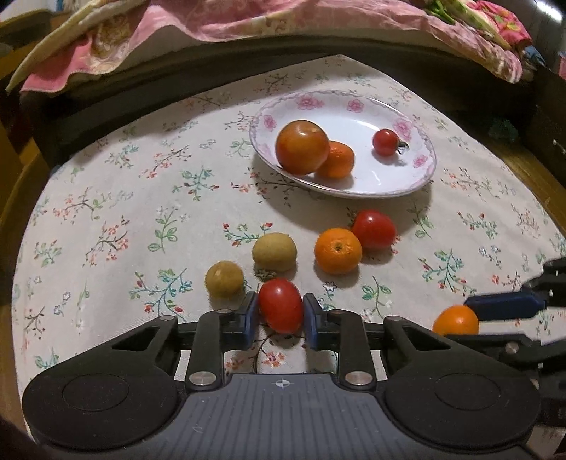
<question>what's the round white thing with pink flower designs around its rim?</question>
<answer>it's a plate or shallow bowl.</answer>
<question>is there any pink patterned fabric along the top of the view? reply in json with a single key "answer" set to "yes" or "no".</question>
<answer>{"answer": "yes"}</answer>
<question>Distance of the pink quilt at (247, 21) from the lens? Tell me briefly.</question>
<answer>10.4in or so.</answer>
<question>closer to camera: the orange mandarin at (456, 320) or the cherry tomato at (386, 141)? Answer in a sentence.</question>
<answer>The orange mandarin is closer to the camera.</answer>
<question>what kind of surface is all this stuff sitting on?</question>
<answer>it's all on a pale cloth with a small floral print.</answer>
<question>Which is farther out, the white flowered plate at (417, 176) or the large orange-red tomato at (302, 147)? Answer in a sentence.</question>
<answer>The white flowered plate is further.</answer>
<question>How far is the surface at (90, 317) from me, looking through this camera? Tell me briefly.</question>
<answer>5.6in.</answer>
